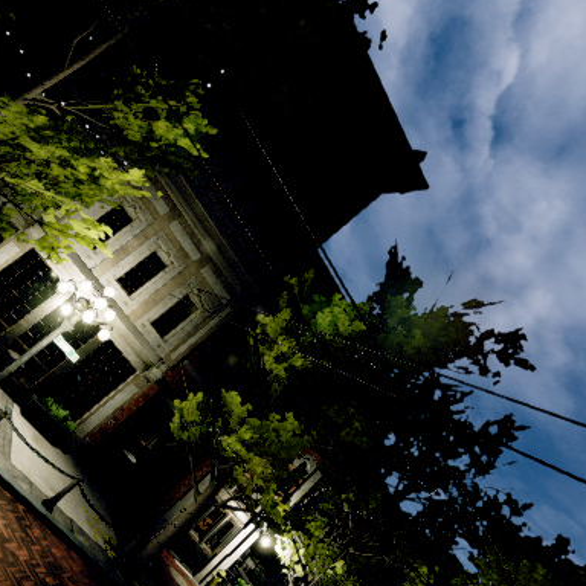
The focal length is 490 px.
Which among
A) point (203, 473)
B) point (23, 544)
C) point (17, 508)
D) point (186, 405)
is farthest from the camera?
point (203, 473)

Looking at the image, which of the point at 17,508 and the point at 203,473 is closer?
the point at 17,508

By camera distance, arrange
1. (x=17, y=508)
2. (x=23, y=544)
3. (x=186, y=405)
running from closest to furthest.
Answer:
(x=23, y=544) → (x=17, y=508) → (x=186, y=405)

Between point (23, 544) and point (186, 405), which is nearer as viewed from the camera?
point (23, 544)

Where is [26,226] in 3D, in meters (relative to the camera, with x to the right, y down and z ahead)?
(-6.90, -1.71, 11.77)

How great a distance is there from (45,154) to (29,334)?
21.0 ft

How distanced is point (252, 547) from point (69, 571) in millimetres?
13975

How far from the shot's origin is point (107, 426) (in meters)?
13.6

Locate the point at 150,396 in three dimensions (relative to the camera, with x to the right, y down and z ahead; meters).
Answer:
(-4.39, 3.13, 14.20)

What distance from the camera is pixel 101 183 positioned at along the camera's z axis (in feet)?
25.6

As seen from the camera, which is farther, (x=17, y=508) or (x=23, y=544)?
(x=17, y=508)

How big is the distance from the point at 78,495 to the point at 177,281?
620cm

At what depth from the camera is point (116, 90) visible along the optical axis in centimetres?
787

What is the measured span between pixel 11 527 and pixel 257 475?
4733mm

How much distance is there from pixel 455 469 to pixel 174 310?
10.2m

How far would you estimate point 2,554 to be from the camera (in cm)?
644

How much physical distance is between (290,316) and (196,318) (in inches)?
137

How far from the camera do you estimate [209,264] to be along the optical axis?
1426 centimetres

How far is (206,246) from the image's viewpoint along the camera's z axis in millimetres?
14073

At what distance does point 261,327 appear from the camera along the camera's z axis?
1176 cm

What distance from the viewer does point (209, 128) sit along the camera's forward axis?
8.80m

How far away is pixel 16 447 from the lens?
9.63m

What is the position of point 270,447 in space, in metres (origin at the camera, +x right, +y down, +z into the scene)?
(-0.58, 3.53, 10.99)
